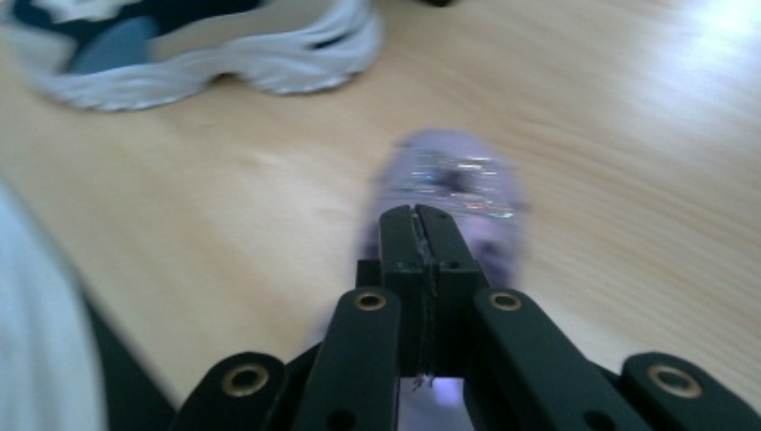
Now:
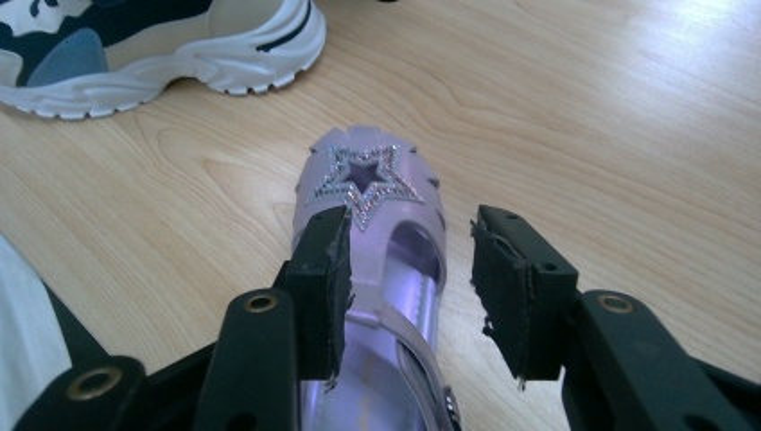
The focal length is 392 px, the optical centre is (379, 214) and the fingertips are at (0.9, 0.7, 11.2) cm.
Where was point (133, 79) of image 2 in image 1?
[179, 72]
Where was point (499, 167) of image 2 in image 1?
[560, 186]
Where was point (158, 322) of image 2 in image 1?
[197, 329]
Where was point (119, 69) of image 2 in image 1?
[167, 60]
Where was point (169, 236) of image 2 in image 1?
[211, 236]
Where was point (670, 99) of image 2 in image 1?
[723, 117]
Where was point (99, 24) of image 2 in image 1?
[158, 12]
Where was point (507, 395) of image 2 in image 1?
out of view
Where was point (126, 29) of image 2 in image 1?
[178, 20]
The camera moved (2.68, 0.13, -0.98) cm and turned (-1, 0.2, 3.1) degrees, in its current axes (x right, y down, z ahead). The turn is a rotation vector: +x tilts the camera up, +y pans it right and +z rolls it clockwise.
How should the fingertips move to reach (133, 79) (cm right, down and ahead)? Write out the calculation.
Same point in image 1: (179, 72)
Lens distortion: small
Without the rotation = (179, 72) rotated by (1, -0.2, -3.1) degrees = (168, 75)
Disparity in x = 168 − 133 = 35 px
Pixels from centre = 168 − 379 = -211 px
Depth = (focal length × move right − pixels from centre × move ahead) / disparity = (392 × 2.68 − (-211) × (-0.98)) / 35 = (1050.56 − 206.78) / 35 = 843.78 / 35 = 24.1 cm
Right of the camera ≈ -15.3 cm
Down from the camera ≈ -8.4 cm
From the fingertips = (right, down, depth) − fingertips = (-15.3, -8.4, 24.1) − (0.9, 0.7, 11.2) = (-16.2, -9.1, 12.9) cm
Between the fingers? no
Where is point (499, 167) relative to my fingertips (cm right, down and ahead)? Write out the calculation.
Same point in image 1: (560, 186)
Lens distortion: small
Without the rotation = (560, 186) rotated by (1, -0.2, -3.1) degrees = (557, 169)
Disparity in x = 557 − 499 = 58 px
Pixels from centre = 557 − 379 = 178 px
Depth = (focal length × move right − pixels from centre × move ahead) / disparity = (392 × 2.68 − 178 × (-0.98)) / 58 = (1050.56 − (-174.44)) / 58 = 1225 / 58 = 21.1 cm
Right of the camera = (x − centre x) × depth / focal length = (499 − 379) × 21.1 / 392 = 6.5 cm
Down from the camera = (y − centre y) × depth / focal length = (167 − 214) × 21.1 / 392 = -2.5 cm
From the fingertips = (right, down, depth) − fingertips = (6.5, -2.5, 21.1) − (0.9, 0.7, 11.2) = (5.6, -3.2, 9.9) cm
Between the fingers? no
